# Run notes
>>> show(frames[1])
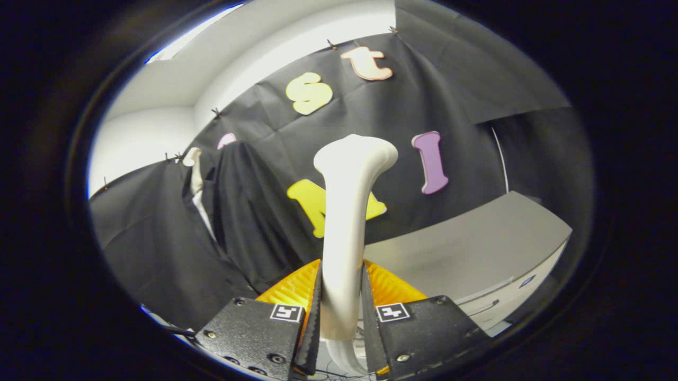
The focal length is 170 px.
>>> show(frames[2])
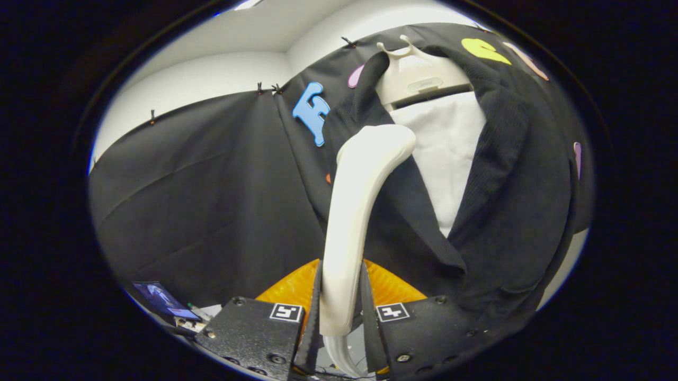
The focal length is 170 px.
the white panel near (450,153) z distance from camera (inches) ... 6.5
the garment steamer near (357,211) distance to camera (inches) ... 4.9
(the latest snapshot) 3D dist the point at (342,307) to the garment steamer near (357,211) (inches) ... 3.4
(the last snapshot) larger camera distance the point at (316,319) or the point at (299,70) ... point at (299,70)
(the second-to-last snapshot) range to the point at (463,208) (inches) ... 24.8
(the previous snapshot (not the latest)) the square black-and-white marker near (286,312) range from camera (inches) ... 2.3
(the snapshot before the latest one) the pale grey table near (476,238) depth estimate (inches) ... 11.0
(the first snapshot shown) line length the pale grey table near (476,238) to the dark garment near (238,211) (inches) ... 20.7
